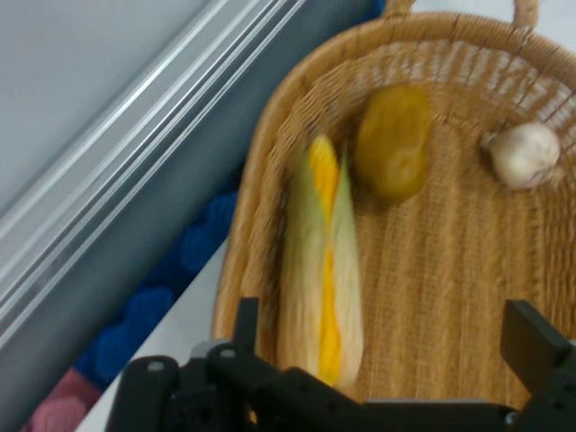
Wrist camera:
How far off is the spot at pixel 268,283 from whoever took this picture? 36.8 centimeters
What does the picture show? A robot gripper is over a woven basket holding an ear of corn in its husk, a rounded yellow-brown item and a white bulb that looks like garlic.
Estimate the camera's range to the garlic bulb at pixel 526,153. 41.2 centimeters
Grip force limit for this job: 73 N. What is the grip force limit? 73 N
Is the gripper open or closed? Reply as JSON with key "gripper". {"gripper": "open"}
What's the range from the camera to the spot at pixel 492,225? 41.7 centimeters
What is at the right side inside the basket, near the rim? It is a whitish bulb that looks like garlic.
